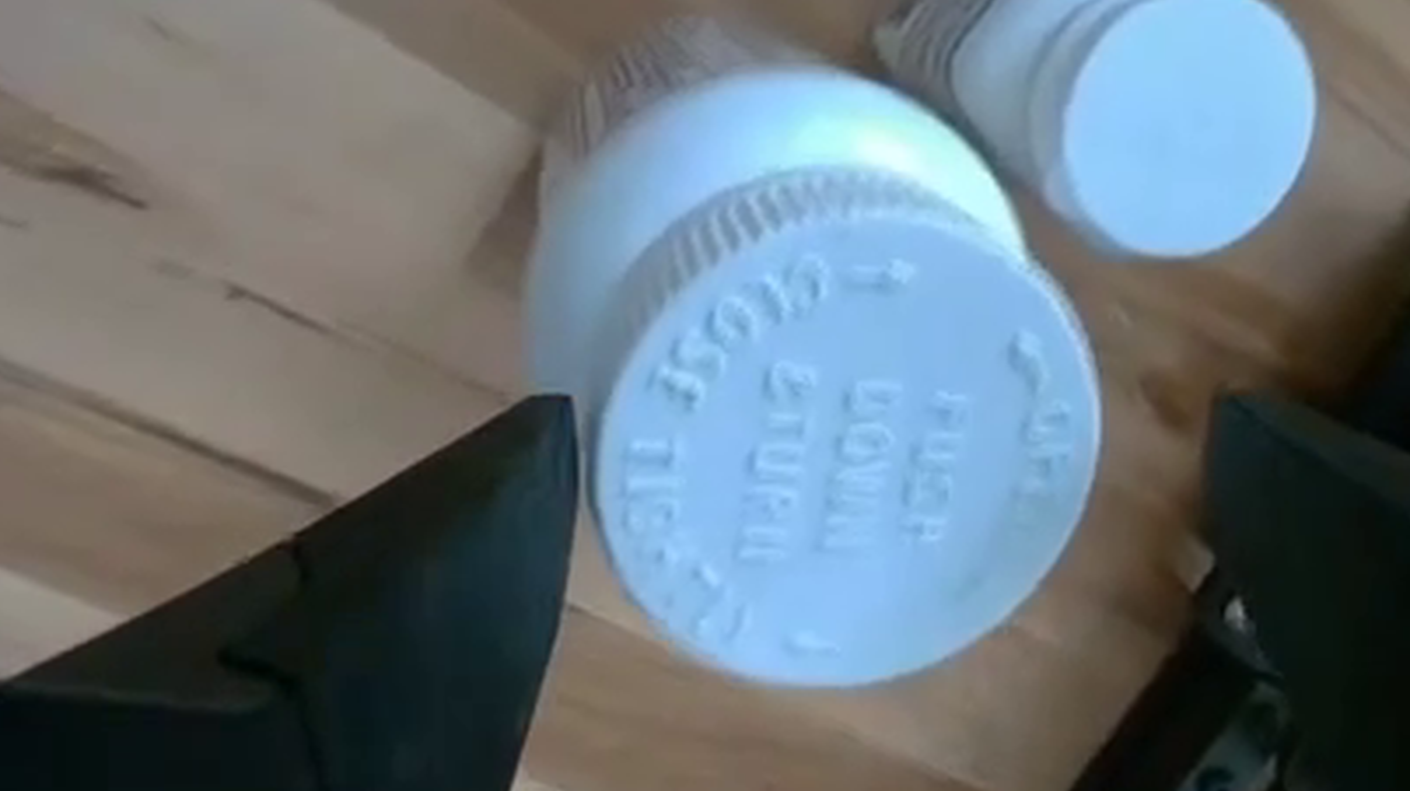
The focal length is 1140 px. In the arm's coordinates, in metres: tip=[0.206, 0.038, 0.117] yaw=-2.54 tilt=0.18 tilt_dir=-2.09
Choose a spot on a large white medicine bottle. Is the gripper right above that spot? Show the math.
Large white medicine bottle: at (816, 400)
Where the gripper would land: (914, 435)
Error right in the image ≈ -0.010 m
Error up in the image ≈ 0.005 m
Image right, in the arm's axes = (cos(yaw), sin(yaw)) = (cos(-2.54), sin(-2.54)) = (-0.824, -0.566)
Image up, in the arm's axes = (-sin(yaw), cos(yaw)) = (0.566, -0.824)
Move = error right × image right + error up × image up = -0.010 × (-0.824, -0.566) + 0.005 × (0.566, -0.824) = (0.011, 0.002) m
Goal = tip + move = (0.206, 0.038) + (0.011, 0.002) = (0.217, 0.040) m
Length of the move = √(0.011² + 0.002²) = 0.011 m
Lined up (within 0.02 m)? 0.011 < 0.02, so yes
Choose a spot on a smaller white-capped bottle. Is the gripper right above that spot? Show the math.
Smaller white-capped bottle: at (1131, 85)
Where the gripper would land: (914, 435)
Error right in the image ≈ 0.043 m
Error up in the image ≈ 0.026 m
Image right, in the arm's axes = (cos(yaw), sin(yaw)) = (cos(-2.54), sin(-2.54)) = (-0.824, -0.566)
Image up, in the arm's axes = (-sin(yaw), cos(yaw)) = (0.566, -0.824)
Move = error right × image right + error up × image up = 0.043 × (-0.824, -0.566) + 0.026 × (0.566, -0.824) = (-0.021, -0.046) m
Goal = tip + move = (0.206, 0.038) + (-0.021, -0.046) = (0.185, -0.008) m
Length of the move = √((-0.021)² + (-0.046)²) = 0.051 m
Lined up (within 0.02 m)? 0.051 ≥ 0.02, so no
